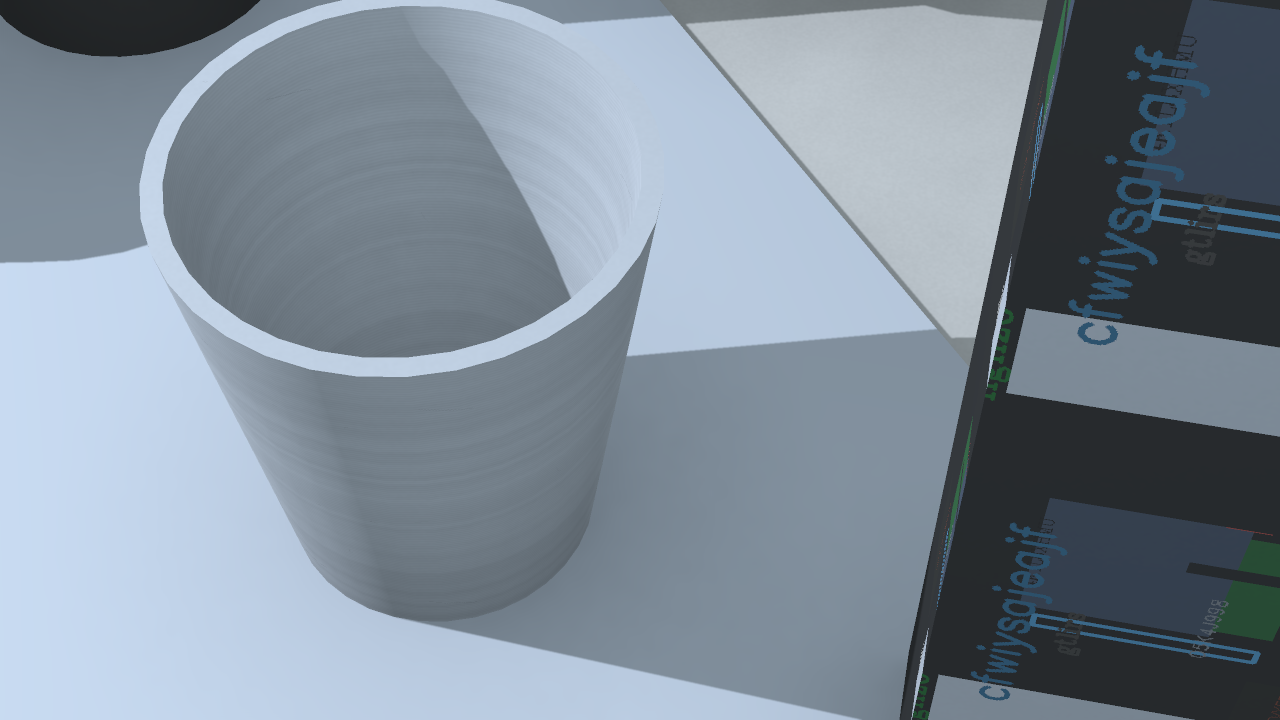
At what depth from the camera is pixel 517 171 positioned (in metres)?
0.31

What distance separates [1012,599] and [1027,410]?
3.5 cm

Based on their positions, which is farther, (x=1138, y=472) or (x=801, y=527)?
(x=801, y=527)

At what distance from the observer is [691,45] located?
0.40m

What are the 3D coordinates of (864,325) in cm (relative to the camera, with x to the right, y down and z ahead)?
(3.9, -0.6, 35.5)

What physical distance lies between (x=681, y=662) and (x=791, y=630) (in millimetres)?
18

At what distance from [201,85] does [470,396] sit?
0.203 ft

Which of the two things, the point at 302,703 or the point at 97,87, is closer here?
the point at 302,703

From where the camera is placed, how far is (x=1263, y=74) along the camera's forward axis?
168 millimetres

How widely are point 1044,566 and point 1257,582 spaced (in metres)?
0.02

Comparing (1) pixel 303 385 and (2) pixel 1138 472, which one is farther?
(1) pixel 303 385

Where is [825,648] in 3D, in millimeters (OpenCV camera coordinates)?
(28, 44, 317)

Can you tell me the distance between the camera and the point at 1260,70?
167mm

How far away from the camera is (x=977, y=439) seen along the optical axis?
0.21 meters

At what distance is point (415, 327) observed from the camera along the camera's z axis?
0.34 meters

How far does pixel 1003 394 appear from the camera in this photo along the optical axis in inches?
8.13

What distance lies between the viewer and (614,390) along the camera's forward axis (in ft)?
0.97
